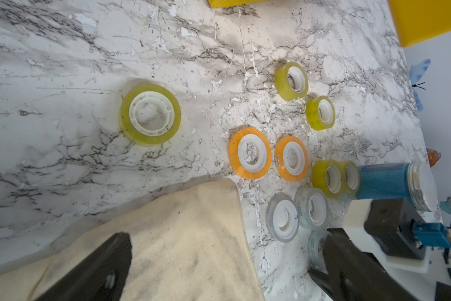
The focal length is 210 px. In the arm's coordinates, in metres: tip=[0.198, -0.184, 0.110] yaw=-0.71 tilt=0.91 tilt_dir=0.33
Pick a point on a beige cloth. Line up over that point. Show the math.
Beige cloth: pixel (185, 242)
Where the gripper would land: (167, 220)
Error right in the picture ~ 0.018 m
Error up in the picture ~ -0.018 m
Picture right, in the arm's axes = (cos(yaw), sin(yaw)) = (cos(-0.71), sin(-0.71)) = (0.758, -0.652)
Picture up, in the arm's axes = (-sin(yaw), cos(yaw)) = (0.652, 0.758)
Move = error right * picture right + error up * picture up = 0.018 * (0.758, -0.652) + (-0.018) * (0.652, 0.758) = (0.002, -0.025) m
New position = tip + move = (0.198, -0.184) + (0.002, -0.025) = (0.200, -0.209) m
Distance to move = sqrt(0.002**2 + (-0.025)**2) = 0.025 m
Already lined up (within 0.02 m)? 0.025 >= 0.02, so no
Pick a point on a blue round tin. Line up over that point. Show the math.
Blue round tin: pixel (386, 177)
Where the gripper would land: (167, 220)
Error right in the picture ~ 0.305 m
Error up in the picture ~ 0.037 m
Picture right, in the arm's axes = (cos(yaw), sin(yaw)) = (cos(-0.71), sin(-0.71)) = (0.758, -0.652)
Picture up, in the arm's axes = (-sin(yaw), cos(yaw)) = (0.652, 0.758)
Move = error right * picture right + error up * picture up = 0.305 * (0.758, -0.652) + 0.037 * (0.652, 0.758) = (0.255, -0.171) m
New position = tip + move = (0.198, -0.184) + (0.255, -0.171) = (0.453, -0.355) m
Distance to move = sqrt(0.255**2 + (-0.171)**2) = 0.307 m
Already lined up (within 0.02 m)? 0.307 >= 0.02, so no
